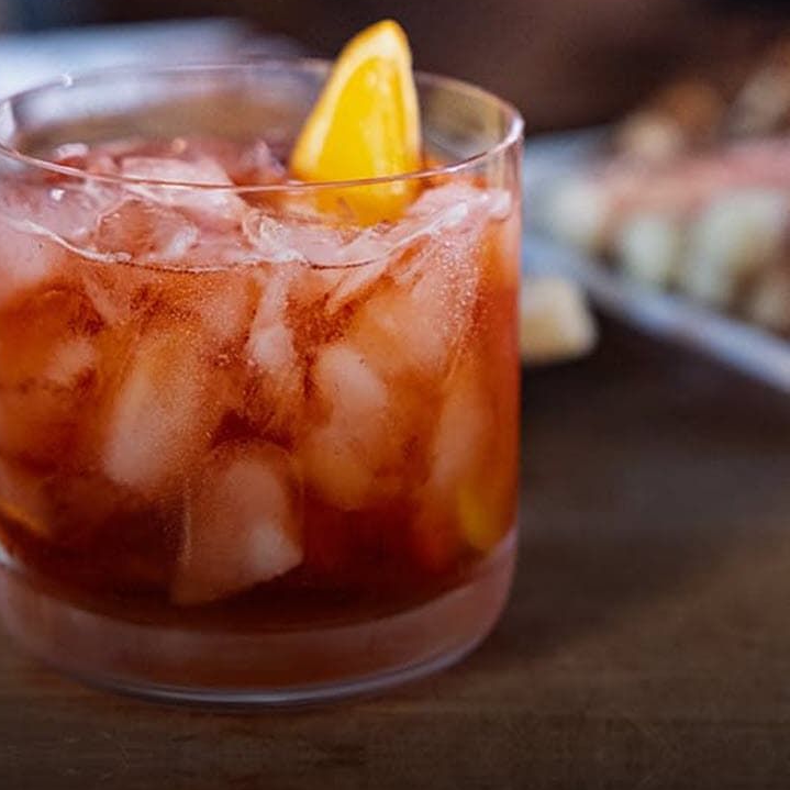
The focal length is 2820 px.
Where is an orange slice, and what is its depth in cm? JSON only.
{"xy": [365, 126], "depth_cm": 45.2}
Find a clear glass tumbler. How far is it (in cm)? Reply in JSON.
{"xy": [244, 387], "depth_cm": 42.8}
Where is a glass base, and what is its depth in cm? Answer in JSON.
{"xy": [248, 651], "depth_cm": 44.1}
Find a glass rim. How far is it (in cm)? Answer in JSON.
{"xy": [241, 66], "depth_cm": 49.5}
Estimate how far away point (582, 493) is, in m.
0.53
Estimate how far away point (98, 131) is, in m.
0.52
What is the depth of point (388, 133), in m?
0.45
